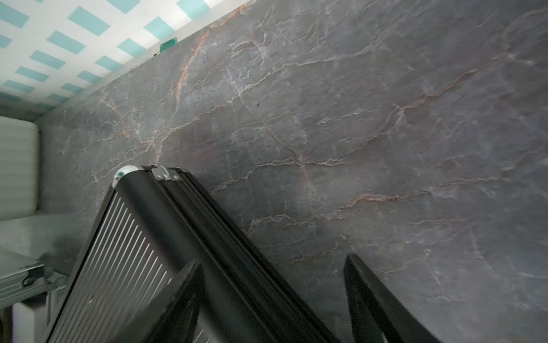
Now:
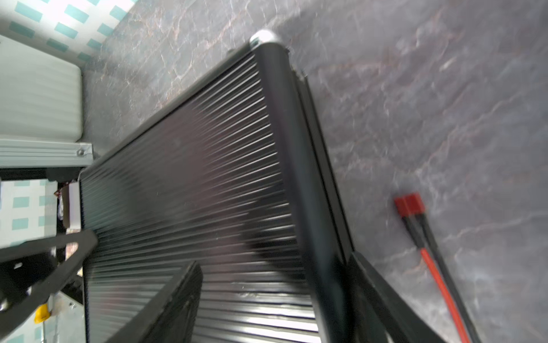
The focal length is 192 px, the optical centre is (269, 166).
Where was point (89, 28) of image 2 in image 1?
[50, 85]
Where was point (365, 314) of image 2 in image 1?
on the gripper
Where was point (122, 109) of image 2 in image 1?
[88, 207]
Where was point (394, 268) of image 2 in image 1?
out of view
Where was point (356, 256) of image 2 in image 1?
on the gripper
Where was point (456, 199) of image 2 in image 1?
out of view
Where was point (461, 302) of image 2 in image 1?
out of view
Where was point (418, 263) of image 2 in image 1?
out of view
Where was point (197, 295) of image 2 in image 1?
on the gripper
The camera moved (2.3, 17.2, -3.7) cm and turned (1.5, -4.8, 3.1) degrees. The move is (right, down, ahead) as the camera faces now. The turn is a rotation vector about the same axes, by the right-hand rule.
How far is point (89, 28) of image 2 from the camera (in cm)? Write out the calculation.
Match in image 1: (50, 85)
Lens distortion: small, but non-square pixels can throw off triangulation
Estimated depth ≈ 40.4 cm
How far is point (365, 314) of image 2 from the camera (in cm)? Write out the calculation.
Match in image 1: it moves with the camera, so can't triangulate
Estimated depth ≈ 6.9 cm
